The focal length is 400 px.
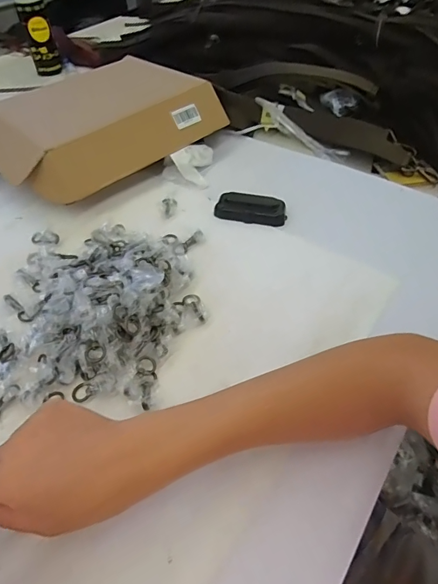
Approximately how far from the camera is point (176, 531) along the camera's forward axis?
34.8 cm

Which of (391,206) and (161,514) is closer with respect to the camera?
(161,514)

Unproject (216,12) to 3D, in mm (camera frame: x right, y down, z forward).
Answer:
(-6, -587, 838)

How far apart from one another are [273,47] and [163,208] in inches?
18.56

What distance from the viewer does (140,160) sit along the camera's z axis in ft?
2.233

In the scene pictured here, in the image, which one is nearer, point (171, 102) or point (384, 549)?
point (384, 549)

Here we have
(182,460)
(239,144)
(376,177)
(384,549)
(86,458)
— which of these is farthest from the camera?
(239,144)

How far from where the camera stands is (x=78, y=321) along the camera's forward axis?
43.7cm

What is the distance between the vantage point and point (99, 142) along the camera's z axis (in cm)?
64.7

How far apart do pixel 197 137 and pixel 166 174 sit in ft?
0.296

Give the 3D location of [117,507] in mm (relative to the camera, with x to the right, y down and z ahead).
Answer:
(-77, 163, 298)

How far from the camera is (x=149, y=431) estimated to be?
1.071 ft

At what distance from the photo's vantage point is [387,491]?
0.816m

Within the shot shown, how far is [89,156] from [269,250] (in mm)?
332

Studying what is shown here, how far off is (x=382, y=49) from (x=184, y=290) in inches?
22.42

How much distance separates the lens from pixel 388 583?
400mm

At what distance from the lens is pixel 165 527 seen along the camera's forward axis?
0.349m

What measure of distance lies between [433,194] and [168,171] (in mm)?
442

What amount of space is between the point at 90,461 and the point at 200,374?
164mm

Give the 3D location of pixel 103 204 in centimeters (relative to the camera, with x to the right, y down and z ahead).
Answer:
(-19.3, -14.6, 66.3)

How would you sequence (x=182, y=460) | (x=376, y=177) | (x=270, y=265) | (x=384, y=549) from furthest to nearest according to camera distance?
1. (x=376, y=177)
2. (x=270, y=265)
3. (x=384, y=549)
4. (x=182, y=460)

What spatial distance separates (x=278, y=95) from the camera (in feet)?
2.605

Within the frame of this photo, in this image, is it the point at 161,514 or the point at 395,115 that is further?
the point at 395,115
